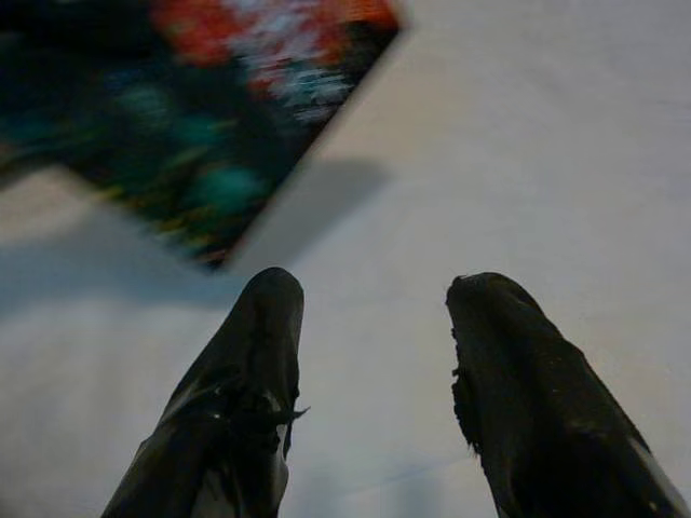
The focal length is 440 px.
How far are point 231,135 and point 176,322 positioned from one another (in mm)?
135

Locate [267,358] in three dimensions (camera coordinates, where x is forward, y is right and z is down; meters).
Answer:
(0.070, -0.013, 0.017)

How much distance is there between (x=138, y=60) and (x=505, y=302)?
22.1 cm

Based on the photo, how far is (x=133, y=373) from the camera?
0.28m

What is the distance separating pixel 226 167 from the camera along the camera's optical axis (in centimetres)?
25.4

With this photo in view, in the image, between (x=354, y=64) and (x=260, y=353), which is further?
(x=354, y=64)

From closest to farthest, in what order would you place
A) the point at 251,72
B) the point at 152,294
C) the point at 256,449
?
the point at 256,449 < the point at 251,72 < the point at 152,294

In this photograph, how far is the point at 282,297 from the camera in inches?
3.47

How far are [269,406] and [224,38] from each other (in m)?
0.23

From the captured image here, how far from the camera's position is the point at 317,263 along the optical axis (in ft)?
1.10

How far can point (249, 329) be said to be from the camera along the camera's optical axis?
74mm

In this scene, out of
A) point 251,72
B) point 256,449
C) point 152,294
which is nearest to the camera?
point 256,449

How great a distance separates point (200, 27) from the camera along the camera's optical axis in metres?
0.23

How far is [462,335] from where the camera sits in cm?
9.1

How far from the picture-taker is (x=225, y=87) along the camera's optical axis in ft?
0.80

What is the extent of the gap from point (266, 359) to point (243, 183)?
0.21 metres

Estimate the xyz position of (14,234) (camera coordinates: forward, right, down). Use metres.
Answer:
(0.344, -0.268, -0.016)

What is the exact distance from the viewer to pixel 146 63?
22.0 cm

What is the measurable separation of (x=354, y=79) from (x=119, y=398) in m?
0.25

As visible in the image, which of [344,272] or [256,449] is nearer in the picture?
[256,449]

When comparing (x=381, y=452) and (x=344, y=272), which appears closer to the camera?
(x=381, y=452)

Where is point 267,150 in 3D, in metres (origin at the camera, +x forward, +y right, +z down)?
(0.261, -0.049, -0.062)

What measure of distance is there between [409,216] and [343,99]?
13.0 centimetres
